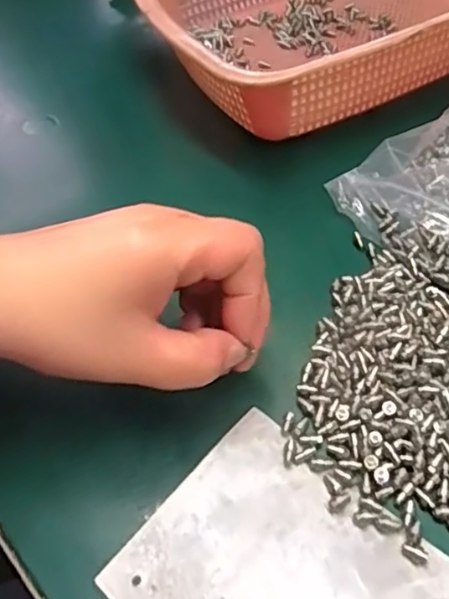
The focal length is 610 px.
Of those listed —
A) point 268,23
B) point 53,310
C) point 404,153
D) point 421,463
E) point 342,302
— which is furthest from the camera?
point 268,23

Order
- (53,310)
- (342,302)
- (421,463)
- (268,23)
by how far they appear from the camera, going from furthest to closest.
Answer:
(268,23) > (342,302) > (421,463) > (53,310)

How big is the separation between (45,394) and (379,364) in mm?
192

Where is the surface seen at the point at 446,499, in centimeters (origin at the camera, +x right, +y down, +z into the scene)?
(9.1, 8.0, 25.8)

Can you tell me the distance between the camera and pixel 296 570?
25.1 cm

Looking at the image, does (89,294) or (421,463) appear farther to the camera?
(421,463)

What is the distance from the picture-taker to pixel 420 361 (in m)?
0.285

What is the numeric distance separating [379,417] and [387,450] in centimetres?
1.5

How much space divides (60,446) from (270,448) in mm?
112

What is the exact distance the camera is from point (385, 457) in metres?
0.270

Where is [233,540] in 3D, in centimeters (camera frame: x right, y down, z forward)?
(0.5, 9.2, 26.1)

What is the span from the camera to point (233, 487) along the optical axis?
0.274m

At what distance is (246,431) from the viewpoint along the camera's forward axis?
28.7 centimetres

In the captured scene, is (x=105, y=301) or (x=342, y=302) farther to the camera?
(x=342, y=302)

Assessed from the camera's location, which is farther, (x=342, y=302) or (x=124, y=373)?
(x=342, y=302)

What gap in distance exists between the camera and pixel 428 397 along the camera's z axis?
27.6 centimetres

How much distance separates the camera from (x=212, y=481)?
10.87 inches

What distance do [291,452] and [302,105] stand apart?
0.704 ft

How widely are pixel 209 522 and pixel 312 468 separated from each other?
4.6cm

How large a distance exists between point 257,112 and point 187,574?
253mm

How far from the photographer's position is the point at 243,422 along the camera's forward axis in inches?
11.43

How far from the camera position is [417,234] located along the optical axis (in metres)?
0.340

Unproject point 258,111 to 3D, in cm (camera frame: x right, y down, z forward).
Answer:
(2.1, -12.0, 37.6)
